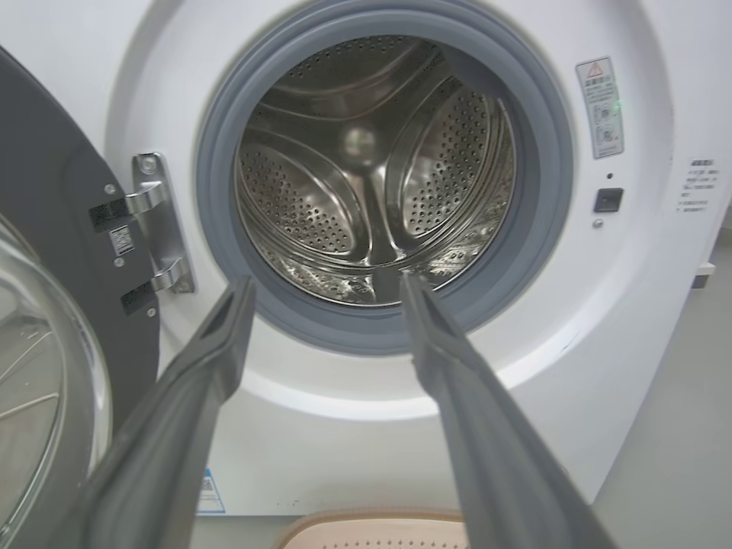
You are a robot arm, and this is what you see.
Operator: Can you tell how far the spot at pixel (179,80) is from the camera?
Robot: Estimated at 29.1 cm.
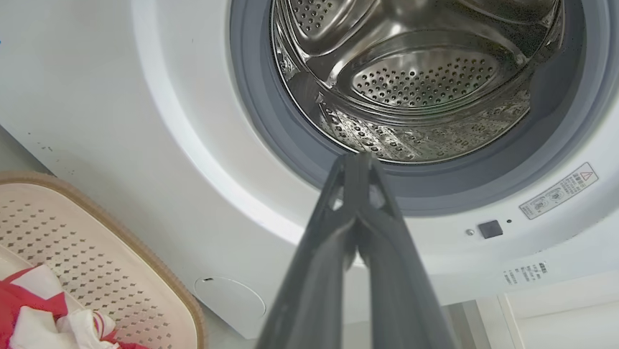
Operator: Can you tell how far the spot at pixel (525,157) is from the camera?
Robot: Estimated at 33.0 cm.
